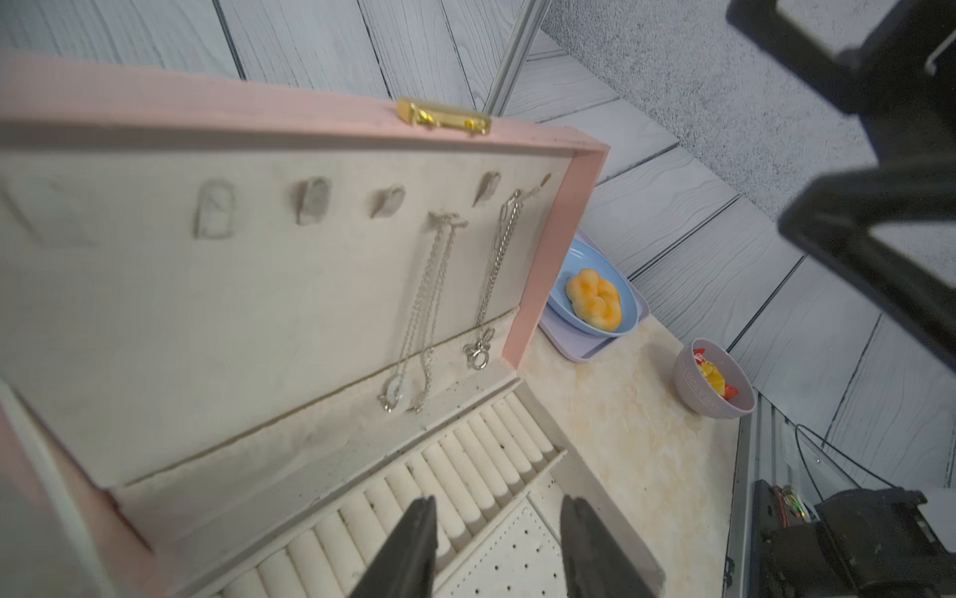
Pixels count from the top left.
- the bread roll at pixel (593,300) less than 60 centimeters from the end effector fingertips
Yes or no?
- Yes
